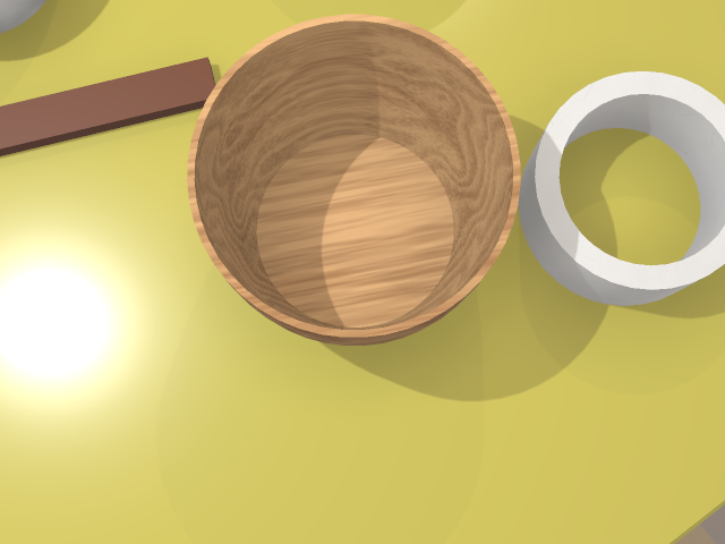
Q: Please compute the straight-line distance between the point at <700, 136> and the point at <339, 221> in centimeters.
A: Approx. 16.8 cm.
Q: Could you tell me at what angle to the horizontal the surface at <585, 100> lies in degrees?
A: Approx. 0 deg.
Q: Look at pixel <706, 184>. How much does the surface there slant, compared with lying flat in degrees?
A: Approx. 90 deg.
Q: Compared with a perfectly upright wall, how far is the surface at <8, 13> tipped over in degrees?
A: Approx. 10 deg.
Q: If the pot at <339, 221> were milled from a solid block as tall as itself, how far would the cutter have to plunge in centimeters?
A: Approx. 10.2 cm.
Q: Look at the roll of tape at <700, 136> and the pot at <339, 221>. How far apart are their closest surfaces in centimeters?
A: Approx. 1.9 cm.
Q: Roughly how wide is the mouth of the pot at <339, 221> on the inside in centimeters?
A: Approx. 11.9 cm.
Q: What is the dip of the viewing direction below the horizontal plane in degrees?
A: Approx. 80 deg.
